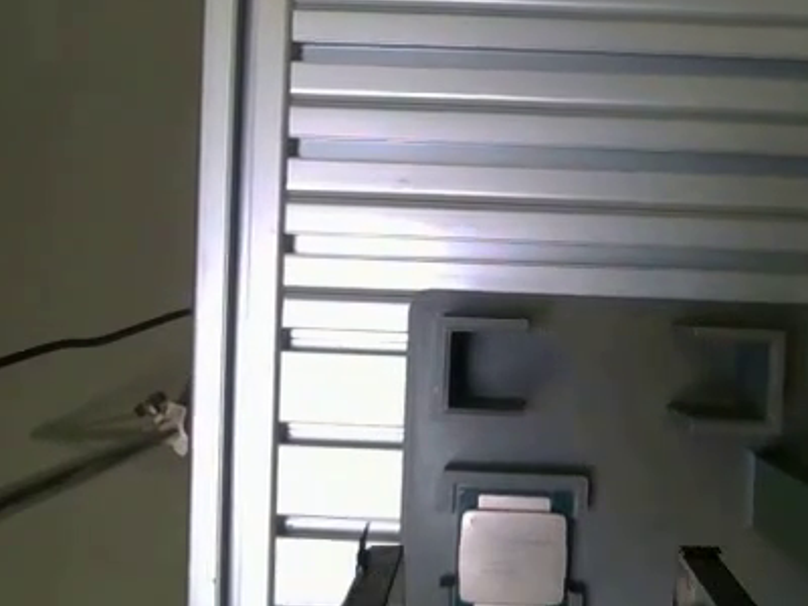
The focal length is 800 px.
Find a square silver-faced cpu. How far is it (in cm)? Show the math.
Pixel: (510, 550)
Edge pixels: (460, 562), (566, 566)
Size in pixels = √((566 - 460)² + (566 - 562)²) = 106 px
True size ≈ 4.2 cm
Distance = focal length · true size / size in pixels = 800 · 4.2 / 106 = 31.7 cm
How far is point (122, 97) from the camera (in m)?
1.176
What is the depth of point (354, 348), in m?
0.336
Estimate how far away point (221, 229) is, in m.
0.332
